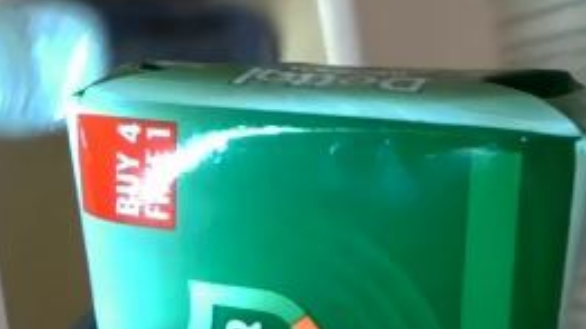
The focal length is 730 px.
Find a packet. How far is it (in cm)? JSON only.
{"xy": [334, 211], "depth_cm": 7.0}
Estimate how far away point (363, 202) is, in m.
0.069
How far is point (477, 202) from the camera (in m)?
0.066
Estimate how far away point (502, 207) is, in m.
0.065
